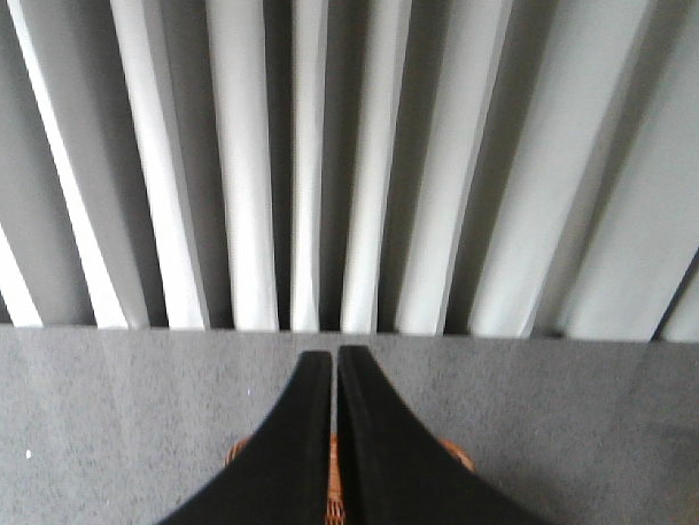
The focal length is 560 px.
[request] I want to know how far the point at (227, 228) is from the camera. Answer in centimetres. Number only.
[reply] 70.1
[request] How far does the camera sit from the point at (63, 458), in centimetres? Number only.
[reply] 61.6
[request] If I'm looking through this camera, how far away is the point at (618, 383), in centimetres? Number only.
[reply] 74.0
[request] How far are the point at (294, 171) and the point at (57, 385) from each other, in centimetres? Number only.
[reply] 38.7
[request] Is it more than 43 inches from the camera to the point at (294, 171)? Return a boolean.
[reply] False
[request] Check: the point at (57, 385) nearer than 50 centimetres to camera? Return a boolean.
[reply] False
